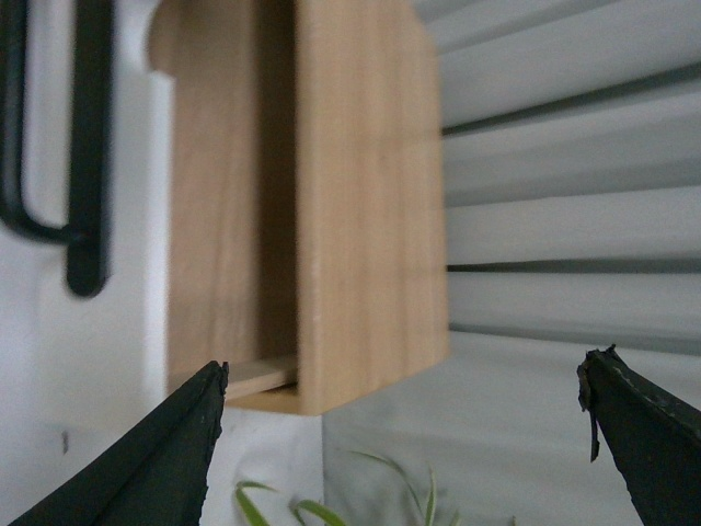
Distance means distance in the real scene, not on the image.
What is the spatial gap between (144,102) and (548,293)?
16.01 inches

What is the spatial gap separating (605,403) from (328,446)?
54.9 centimetres

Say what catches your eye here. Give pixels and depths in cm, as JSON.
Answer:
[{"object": "handle", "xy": [88, 143], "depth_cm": 17.3}]

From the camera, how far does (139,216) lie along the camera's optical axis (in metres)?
0.163

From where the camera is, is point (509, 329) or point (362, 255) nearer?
point (362, 255)

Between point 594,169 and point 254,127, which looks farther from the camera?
point 594,169

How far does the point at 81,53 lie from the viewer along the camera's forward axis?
176mm

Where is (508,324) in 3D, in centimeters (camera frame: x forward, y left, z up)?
(46.7, -16.9, -6.1)

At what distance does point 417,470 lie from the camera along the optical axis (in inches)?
20.44

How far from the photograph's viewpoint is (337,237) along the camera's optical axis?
256 mm

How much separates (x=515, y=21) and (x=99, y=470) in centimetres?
53.8

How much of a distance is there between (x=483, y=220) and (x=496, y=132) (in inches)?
3.80

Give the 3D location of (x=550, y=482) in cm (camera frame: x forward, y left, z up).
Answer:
(44.7, -20.6, -22.2)

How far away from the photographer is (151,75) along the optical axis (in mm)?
166

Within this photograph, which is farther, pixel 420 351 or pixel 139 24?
pixel 420 351

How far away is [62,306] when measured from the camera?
184 mm

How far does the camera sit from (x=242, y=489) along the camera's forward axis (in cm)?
44.7

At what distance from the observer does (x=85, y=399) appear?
17.2 cm
